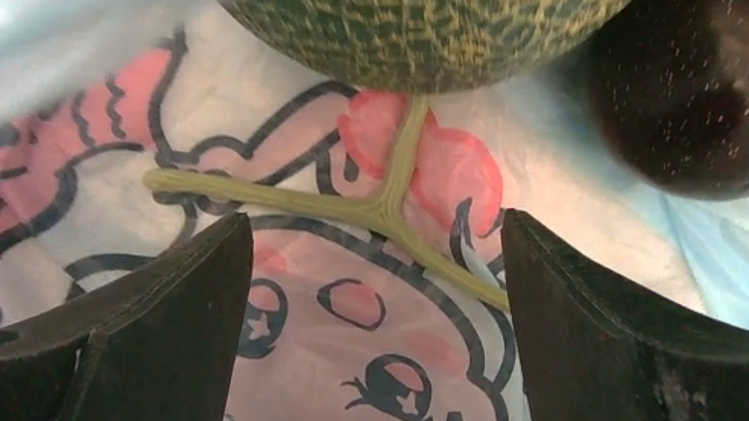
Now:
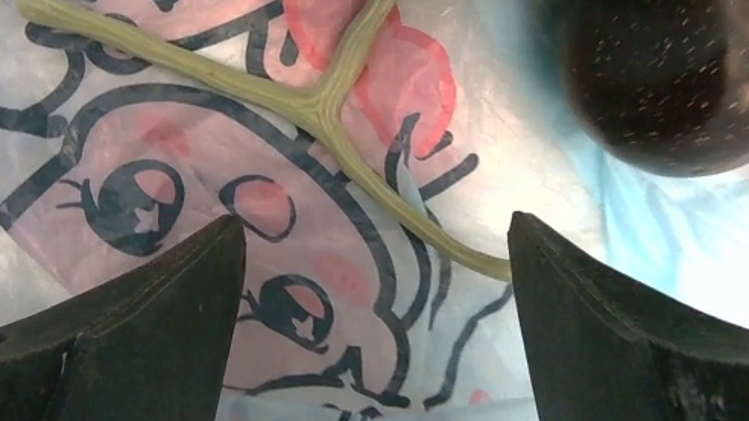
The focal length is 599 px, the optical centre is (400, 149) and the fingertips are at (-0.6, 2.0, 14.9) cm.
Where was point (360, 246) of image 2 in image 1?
[445, 323]
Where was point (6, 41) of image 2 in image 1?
[140, 207]
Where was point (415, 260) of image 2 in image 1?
[497, 328]
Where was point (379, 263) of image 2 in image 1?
[464, 335]
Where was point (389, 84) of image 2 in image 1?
[438, 178]
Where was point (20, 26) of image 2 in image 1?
[148, 194]
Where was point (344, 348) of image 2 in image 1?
[445, 416]
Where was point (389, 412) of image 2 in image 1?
out of view
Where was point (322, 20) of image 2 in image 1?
[373, 138]
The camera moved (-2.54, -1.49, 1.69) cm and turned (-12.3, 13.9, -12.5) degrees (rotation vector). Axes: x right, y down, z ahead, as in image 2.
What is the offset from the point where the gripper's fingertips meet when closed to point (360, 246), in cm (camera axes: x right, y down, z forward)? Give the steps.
Same point in image 1: (445, 323)
Lens distortion: small
Without the rotation = (445, 323) rotated by (12.3, -13.9, 12.5) degrees = (276, 182)
Shift in x = 276 - 360 = -84 px
Pixels from centre = 276 - 400 = -124 px
Depth = (focal length * move right - pixels from centre * move ahead) / shift = (599 * (-2.54) - (-124) * 1.69) / (-84) = (-1521.46 - (-209.56)) / (-84) = -1311.9 / (-84) = 15.6 cm
Right of the camera = (x - centre x) * depth / focal length = (360 - 400) * 15.6 / 599 = -1.0 cm
Down from the camera = (y - centre y) * depth / focal length = (246 - 149) * 15.6 / 599 = 2.5 cm
From the fingertips = (right, down, depth) - fingertips = (-1.0, 2.5, 15.6) - (-0.6, 2.0, 14.9) = (-0.4, 0.5, 0.7) cm
Between the fingers? yes
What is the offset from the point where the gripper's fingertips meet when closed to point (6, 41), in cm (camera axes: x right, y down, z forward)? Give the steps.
Same point in image 1: (140, 207)
Lens distortion: small
Without the rotation = (140, 207) rotated by (12.3, -13.9, 12.5) degrees = (-55, -8)
Shift in x = -55 - 6 = -61 px
Pixels from centre = -55 - 400 = -455 px
Depth = (focal length * move right - pixels from centre * move ahead) / shift = (599 * (-2.54) - (-455) * 1.69) / (-61) = (-1521.46 - (-768.95)) / (-61) = -752.51 / (-61) = 12.3 cm
Right of the camera = (x - centre x) * depth / focal length = (6 - 400) * 12.3 / 599 = -8.1 cm
Down from the camera = (y - centre y) * depth / focal length = (41 - 149) * 12.3 / 599 = -2.2 cm
From the fingertips = (right, down, depth) - fingertips = (-8.1, -2.2, 12.3) - (-0.6, 2.0, 14.9) = (-7.5, -4.2, -2.6) cm
Between the fingers? no
